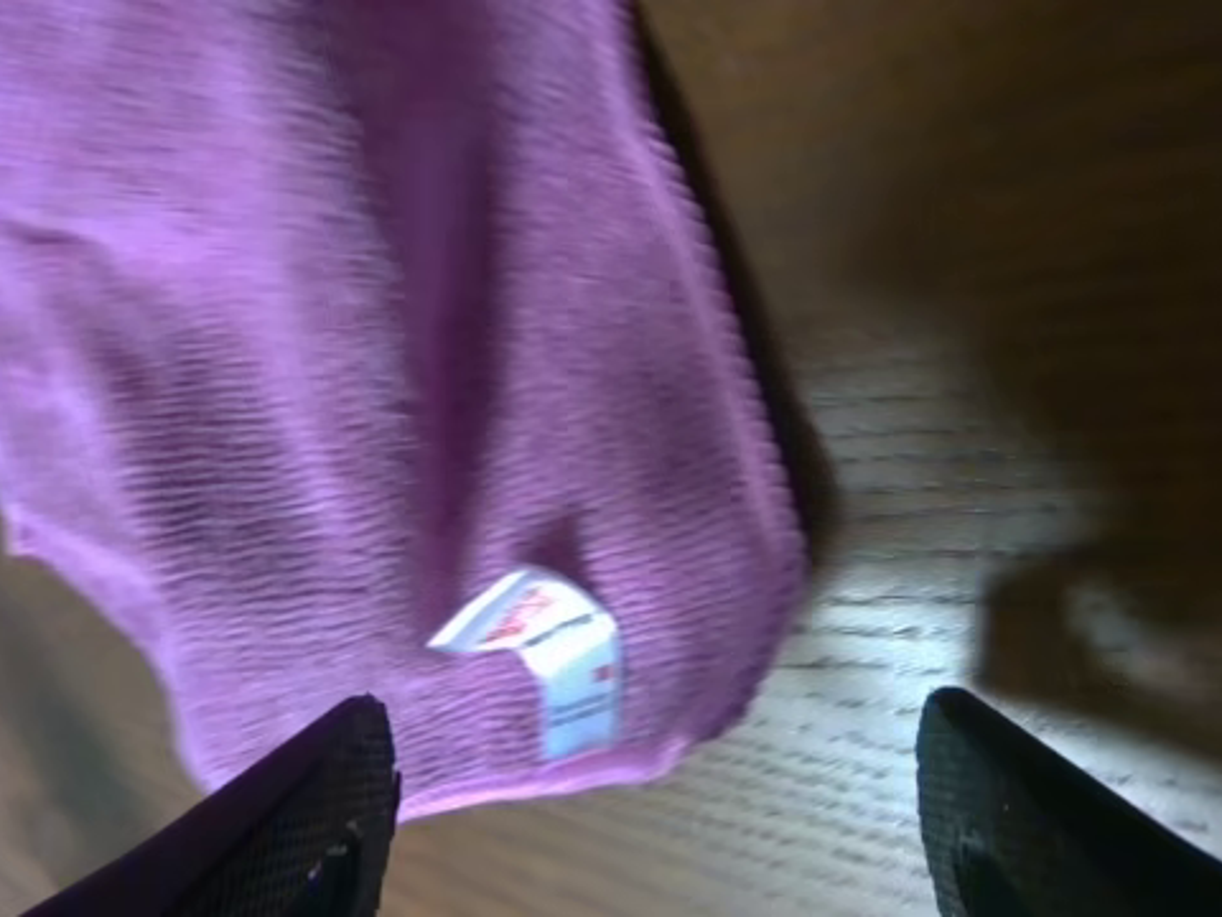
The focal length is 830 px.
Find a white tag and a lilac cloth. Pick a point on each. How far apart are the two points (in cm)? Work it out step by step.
White tag: pixel (533, 615), depth ≈ 13.1 cm
Lilac cloth: pixel (357, 368), depth ≈ 11.1 cm
Offset across the image ≈ 4.2 cm
Depth offset = 13.1 − 11.1 = 2.0 cm
Distance = √(offset across the image² + depth offset²) = √(4.2² + 2.0²) = 4.7 cm
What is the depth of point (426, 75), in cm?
10.5
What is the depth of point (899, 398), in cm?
9.6
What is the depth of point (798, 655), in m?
0.113
